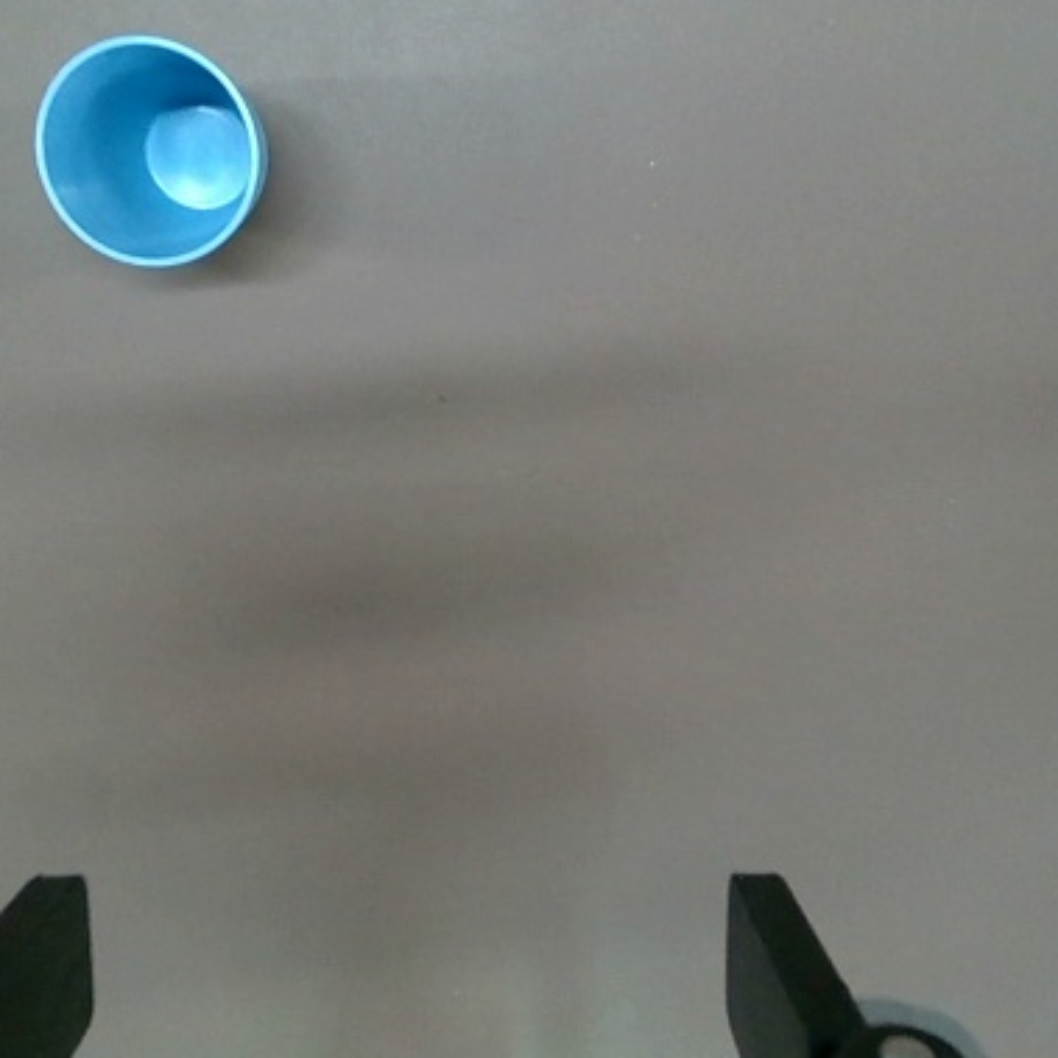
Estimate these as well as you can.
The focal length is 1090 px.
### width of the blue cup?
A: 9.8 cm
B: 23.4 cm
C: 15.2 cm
A: 9.8 cm

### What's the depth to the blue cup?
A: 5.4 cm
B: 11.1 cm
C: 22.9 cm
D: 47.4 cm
D: 47.4 cm

